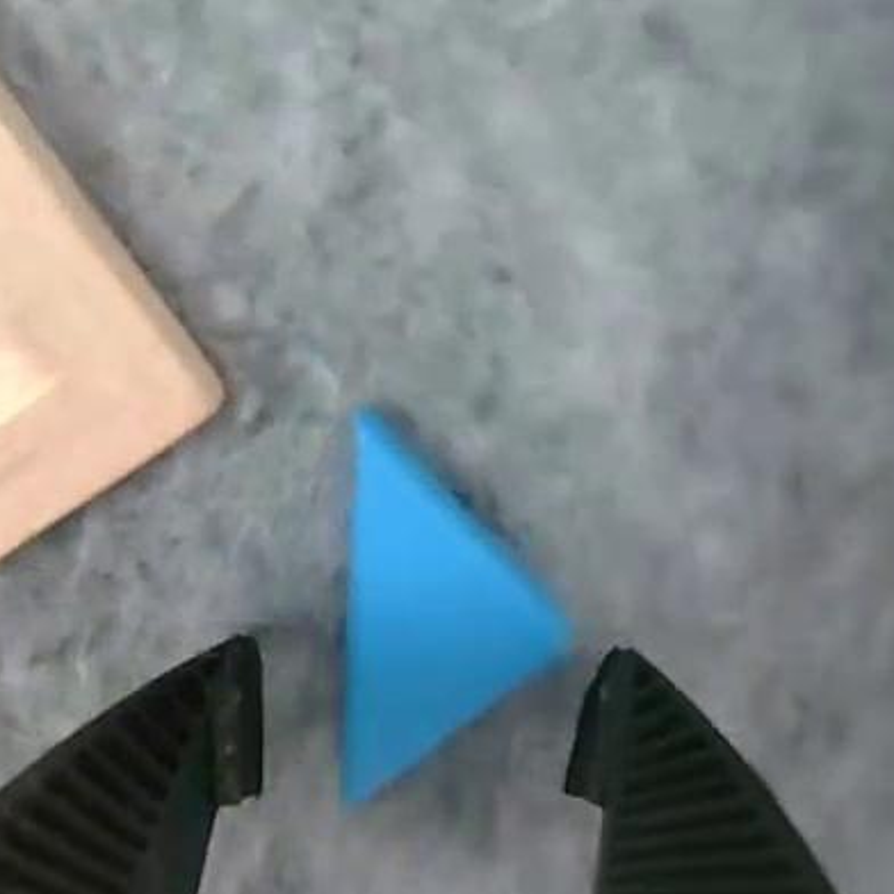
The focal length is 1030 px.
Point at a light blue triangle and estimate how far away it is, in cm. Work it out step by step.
Location: (432, 607)
Edges: (346, 605), (562, 609)
Span in the image = sqrt((562 - 346)^2 + (609 - 605)^2) = 216 px
Real span: about 2.5 cm
Depth = focal length * real span / span in the image = 1030 * 2.5 / 216 = 11.9 cm
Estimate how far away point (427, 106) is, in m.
0.100
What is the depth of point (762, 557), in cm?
12.3
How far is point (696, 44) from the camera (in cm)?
10.0
